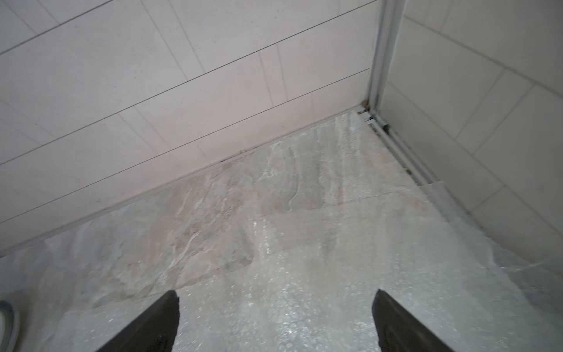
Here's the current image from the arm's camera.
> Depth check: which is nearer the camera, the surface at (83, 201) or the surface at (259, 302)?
the surface at (259, 302)
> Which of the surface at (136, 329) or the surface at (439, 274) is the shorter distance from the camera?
the surface at (136, 329)
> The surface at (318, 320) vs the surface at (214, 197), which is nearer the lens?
the surface at (318, 320)
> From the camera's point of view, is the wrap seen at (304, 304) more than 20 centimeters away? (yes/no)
yes
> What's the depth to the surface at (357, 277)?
31.6 centimeters
